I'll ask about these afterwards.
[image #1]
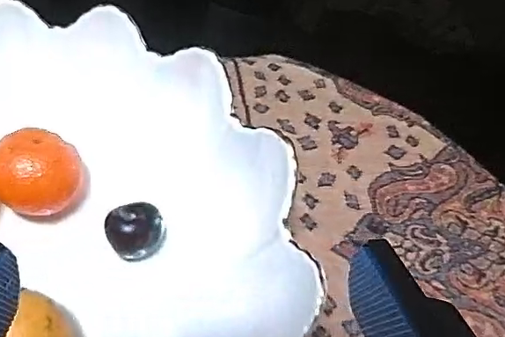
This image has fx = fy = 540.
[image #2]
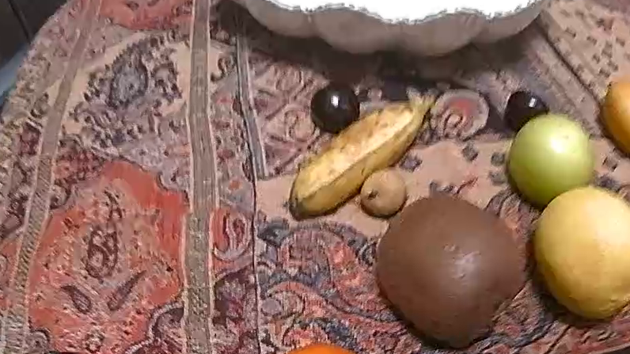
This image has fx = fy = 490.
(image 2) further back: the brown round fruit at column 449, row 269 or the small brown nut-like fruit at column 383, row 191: small brown nut-like fruit
